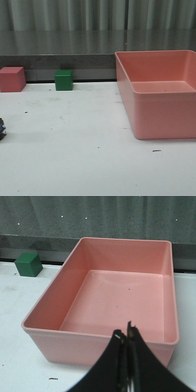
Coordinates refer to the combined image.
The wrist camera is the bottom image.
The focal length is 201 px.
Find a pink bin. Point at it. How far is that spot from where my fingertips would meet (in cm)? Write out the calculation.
Where the fingertips would meet: at (127, 344), depth ≈ 11.7 cm
Pink bin: at (95, 339), depth ≈ 29.9 cm
Ahead = object depth - fingertip depth = 29.9 - 11.7 = 18.2 cm
Right of the fingertips ≈ -4.2 cm
Down from the fingertips ≈ 4.2 cm
Straight-line distance = √(ahead² + right² + down²) = √(18.2² + (-4.2)² + 4.2²) = 19.1 cm
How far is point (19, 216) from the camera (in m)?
0.689
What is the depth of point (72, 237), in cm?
56.3
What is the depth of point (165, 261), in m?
0.544
